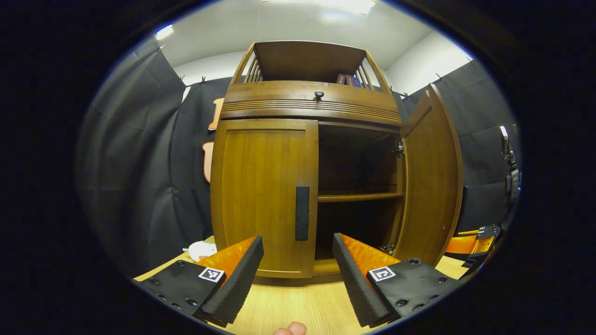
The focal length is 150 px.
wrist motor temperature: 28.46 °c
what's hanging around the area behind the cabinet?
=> there are black curtains or sheets hung up around it.
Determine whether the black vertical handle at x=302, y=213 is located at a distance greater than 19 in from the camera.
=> No
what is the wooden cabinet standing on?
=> a light wood surface
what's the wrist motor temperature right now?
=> the wrist motor is at 28.46 °c.
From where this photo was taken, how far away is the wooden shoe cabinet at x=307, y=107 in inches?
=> Around 14.3 in.
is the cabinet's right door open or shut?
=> wide open
